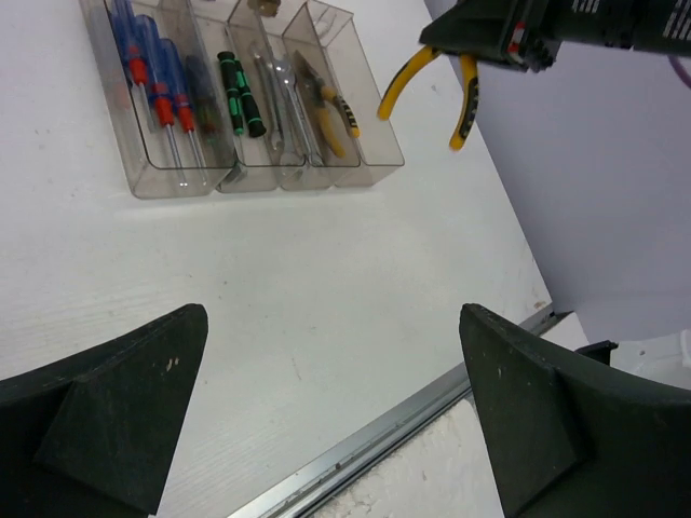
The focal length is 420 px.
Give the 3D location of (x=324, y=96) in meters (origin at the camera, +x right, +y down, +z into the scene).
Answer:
(-0.030, -0.212, 0.530)

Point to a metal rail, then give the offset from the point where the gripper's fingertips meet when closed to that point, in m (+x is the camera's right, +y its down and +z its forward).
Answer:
(410, 426), offset (0.077, 0.168, 0.328)

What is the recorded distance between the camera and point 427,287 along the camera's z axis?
0.568 meters

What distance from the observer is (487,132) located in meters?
0.852

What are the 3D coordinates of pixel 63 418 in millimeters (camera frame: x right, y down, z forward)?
(-51, 28, 75)

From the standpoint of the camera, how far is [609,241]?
0.736 metres

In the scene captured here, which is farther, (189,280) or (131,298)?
(189,280)

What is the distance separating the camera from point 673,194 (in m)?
0.660

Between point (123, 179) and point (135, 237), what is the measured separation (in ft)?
0.178

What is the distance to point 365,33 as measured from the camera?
0.669m

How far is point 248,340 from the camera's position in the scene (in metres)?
0.389

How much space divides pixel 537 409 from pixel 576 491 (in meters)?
0.017

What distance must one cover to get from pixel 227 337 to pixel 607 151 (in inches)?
27.31

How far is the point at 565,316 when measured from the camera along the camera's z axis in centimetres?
78.8

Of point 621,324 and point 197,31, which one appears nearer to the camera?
point 197,31

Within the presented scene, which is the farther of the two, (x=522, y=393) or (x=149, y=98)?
(x=149, y=98)

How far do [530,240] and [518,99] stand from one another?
10.65 inches

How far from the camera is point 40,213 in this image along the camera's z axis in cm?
31.7
